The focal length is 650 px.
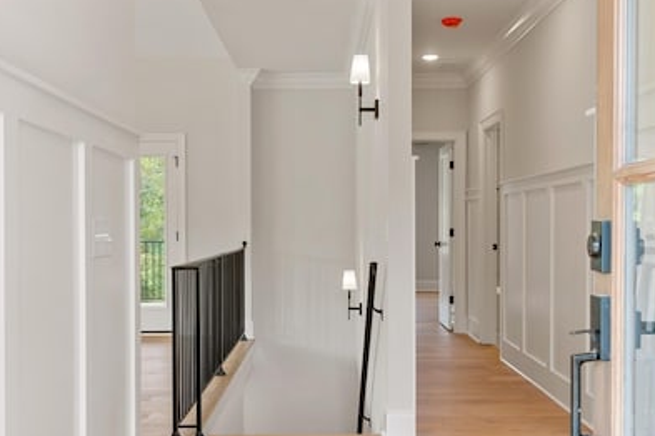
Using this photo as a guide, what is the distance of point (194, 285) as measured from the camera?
3896 millimetres

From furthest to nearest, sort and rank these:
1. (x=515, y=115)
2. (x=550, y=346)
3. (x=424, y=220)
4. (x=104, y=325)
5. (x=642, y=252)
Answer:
1. (x=424, y=220)
2. (x=515, y=115)
3. (x=550, y=346)
4. (x=104, y=325)
5. (x=642, y=252)

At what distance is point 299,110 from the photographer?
22.3 feet

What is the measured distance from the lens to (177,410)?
10.9 ft

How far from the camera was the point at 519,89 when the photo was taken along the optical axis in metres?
5.10

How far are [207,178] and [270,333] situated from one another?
1.74 m

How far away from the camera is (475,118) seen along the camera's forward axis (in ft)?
21.3

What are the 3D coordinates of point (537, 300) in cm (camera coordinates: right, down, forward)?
(151, 59, 463)

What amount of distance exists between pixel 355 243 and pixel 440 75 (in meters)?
1.97

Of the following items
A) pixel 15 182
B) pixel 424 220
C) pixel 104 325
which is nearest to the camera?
pixel 15 182

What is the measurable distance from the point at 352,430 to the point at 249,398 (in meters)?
1.09

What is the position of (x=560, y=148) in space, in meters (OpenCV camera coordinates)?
(1.52, -0.45, 4.23)

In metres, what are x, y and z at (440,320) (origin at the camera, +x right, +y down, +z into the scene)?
(1.38, 1.25, 7.86)

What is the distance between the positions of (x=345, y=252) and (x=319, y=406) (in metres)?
1.62

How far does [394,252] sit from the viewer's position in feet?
10.5

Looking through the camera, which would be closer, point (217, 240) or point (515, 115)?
point (515, 115)

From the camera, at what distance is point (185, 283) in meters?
3.75

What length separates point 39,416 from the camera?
155cm

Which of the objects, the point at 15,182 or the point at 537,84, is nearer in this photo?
the point at 15,182

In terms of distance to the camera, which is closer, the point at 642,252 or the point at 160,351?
the point at 642,252

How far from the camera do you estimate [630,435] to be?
1.04m

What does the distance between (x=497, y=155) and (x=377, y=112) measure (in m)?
2.60

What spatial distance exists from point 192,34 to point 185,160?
131 centimetres
